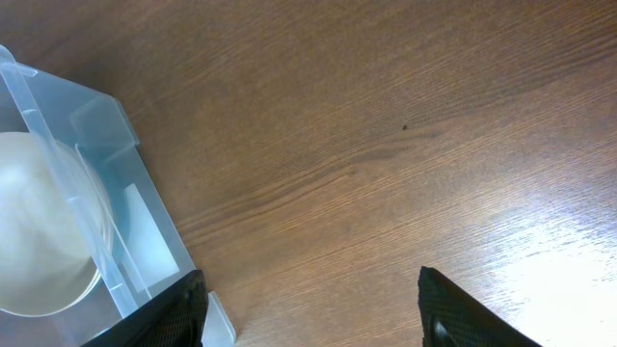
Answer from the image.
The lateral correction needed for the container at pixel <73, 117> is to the left.
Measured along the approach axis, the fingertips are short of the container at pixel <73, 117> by 8.8 inches.
